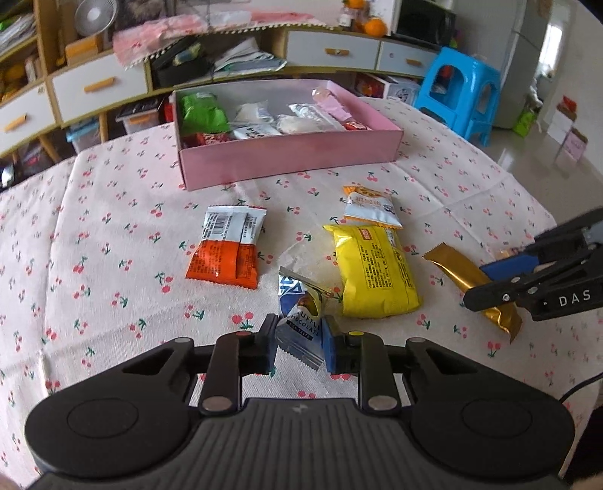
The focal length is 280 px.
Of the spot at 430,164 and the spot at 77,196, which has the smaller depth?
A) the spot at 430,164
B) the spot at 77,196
B)

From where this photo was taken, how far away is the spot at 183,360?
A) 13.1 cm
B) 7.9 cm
B)

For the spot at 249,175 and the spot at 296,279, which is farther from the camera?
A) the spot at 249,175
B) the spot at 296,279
A)

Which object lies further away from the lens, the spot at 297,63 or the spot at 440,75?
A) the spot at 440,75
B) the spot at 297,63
A)

